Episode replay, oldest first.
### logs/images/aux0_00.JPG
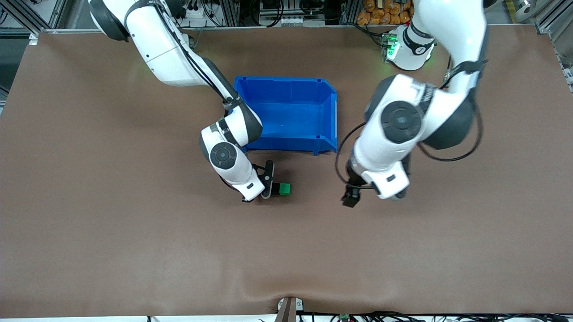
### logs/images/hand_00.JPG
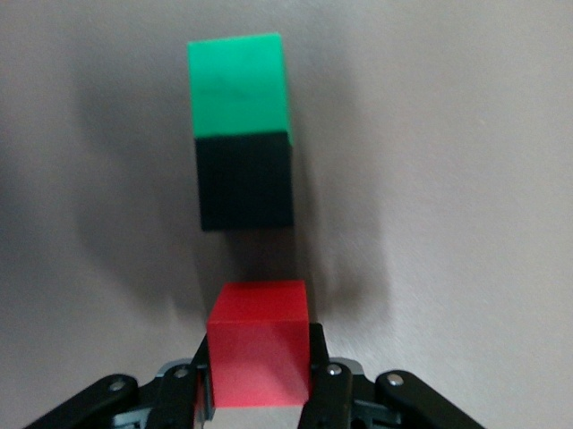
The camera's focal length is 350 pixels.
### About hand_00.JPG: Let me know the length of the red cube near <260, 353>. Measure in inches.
2.0in

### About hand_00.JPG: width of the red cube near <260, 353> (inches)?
1.4in

